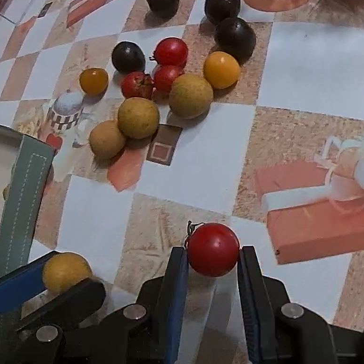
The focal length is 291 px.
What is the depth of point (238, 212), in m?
0.154
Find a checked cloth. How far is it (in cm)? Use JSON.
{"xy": [360, 88], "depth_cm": 14.0}
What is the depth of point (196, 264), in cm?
11.9
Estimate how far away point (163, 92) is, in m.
0.175
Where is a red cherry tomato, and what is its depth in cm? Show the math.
Position in the image: (213, 249)
Edges: (183, 245), (238, 253)
Span in the image = √((238 − 183)² + (253 − 245)²) = 56 px
Actual span ≈ 2.4 cm
Depth = focal length × actual span / span in the image = 291 × 2.4 / 56 = 12.5 cm
